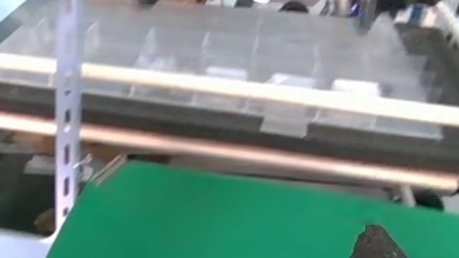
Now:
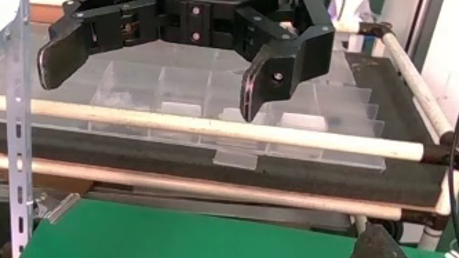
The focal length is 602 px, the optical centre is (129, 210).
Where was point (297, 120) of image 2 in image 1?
[349, 86]
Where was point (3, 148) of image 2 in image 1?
[47, 107]
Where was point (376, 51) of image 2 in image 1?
[426, 21]
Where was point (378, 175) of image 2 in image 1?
[434, 145]
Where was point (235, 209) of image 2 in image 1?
[280, 178]
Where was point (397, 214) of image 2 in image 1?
[454, 185]
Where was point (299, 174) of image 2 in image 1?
[351, 142]
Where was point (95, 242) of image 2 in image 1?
[144, 204]
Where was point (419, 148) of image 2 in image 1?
out of view
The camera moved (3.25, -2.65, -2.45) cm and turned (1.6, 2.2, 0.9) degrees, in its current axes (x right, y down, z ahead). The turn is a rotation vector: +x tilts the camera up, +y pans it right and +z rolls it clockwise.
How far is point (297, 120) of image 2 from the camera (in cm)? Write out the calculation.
Match in image 1: (349, 86)
Lens distortion: small
Without the rotation = (349, 86) rotated by (-1.6, -2.2, -0.9) degrees = (320, 102)
Shift in x = 320 − 297 = 23 px
Pixels from centre = 320 − 129 = 191 px
Depth = (focal length × move right − pixels from centre × move ahead) / shift = (602 × 3.25 − 191 × (-2.45)) / 23 = (1956.5 − (-467.95)) / 23 = 2424.45 / 23 = 105.4 cm
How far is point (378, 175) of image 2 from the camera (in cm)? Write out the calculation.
Match in image 1: (434, 145)
Lens distortion: small
Without the rotation = (434, 145) rotated by (-1.6, -2.2, -0.9) degrees = (404, 158)
Shift in x = 404 − 378 = 26 px
Pixels from centre = 404 − 129 = 275 px
Depth = (focal length × move right − pixels from centre × move ahead) / shift = (602 × 3.25 − 275 × (-2.45)) / 26 = (1956.5 − (-673.75)) / 26 = 2630.25 / 26 = 101.2 cm
